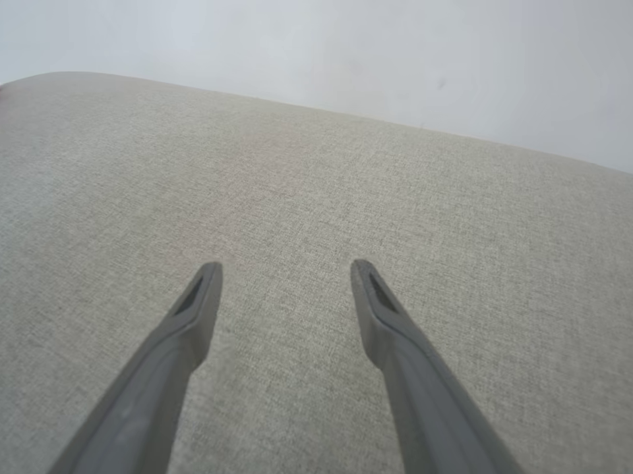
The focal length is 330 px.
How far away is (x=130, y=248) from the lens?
0.160 m

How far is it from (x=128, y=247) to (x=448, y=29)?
41.6cm

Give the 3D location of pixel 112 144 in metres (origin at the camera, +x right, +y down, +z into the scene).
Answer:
(-0.148, -0.067, 0.230)

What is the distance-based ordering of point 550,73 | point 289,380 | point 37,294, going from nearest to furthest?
point 289,380
point 37,294
point 550,73

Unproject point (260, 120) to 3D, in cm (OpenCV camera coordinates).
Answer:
(-4.6, -9.5, 27.1)

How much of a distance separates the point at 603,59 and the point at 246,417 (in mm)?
473

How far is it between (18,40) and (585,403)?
1.058 meters

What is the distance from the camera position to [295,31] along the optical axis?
1.496ft

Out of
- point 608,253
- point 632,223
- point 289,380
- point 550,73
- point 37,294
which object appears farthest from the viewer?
point 550,73

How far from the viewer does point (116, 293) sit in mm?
141

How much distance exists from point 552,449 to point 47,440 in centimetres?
17.6

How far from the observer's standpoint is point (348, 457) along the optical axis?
0.333 ft

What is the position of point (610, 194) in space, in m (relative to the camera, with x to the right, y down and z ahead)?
(0.199, -0.029, 0.226)

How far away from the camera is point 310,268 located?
0.512ft

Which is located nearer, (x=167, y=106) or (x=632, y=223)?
(x=632, y=223)

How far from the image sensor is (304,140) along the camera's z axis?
0.821ft

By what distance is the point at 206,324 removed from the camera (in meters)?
0.086

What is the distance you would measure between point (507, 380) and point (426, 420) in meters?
0.080

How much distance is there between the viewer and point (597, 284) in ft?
0.523

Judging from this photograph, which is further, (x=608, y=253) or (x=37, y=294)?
(x=608, y=253)

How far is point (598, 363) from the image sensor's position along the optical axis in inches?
5.05

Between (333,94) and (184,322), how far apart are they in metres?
0.471

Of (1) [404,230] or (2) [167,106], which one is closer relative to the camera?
(1) [404,230]
